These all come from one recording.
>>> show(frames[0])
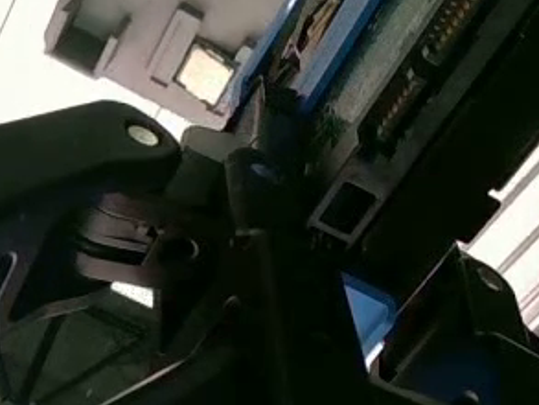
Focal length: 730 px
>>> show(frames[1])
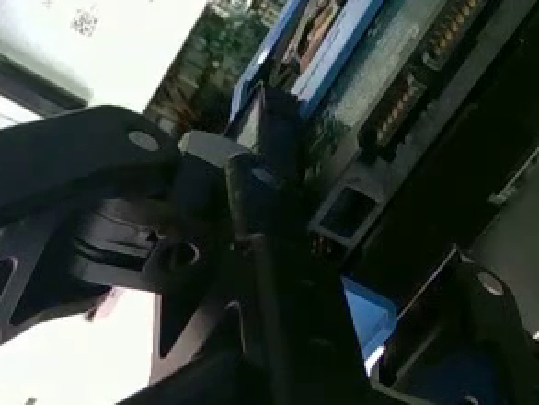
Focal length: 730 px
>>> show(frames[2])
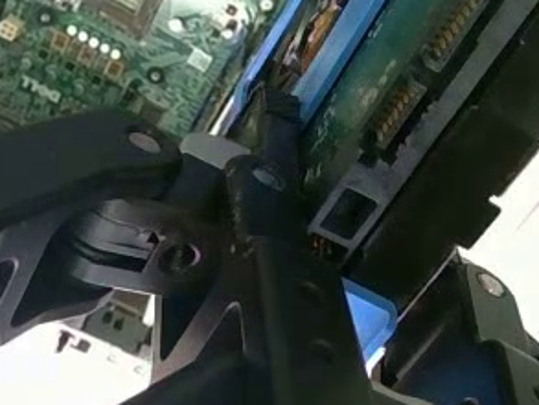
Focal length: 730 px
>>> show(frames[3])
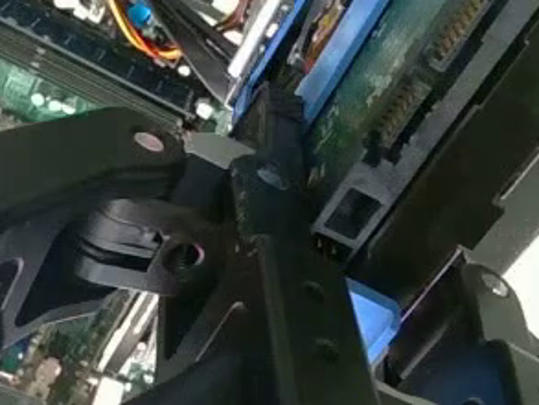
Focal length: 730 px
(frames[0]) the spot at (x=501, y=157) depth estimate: 11.3 cm
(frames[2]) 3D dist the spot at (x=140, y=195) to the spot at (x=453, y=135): 5.2 cm
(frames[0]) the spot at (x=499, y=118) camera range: 11.0 cm
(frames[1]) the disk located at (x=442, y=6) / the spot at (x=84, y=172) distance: 6.2 cm
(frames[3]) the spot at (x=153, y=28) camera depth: 32.3 cm
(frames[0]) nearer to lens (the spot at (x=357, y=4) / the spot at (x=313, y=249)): the spot at (x=313, y=249)
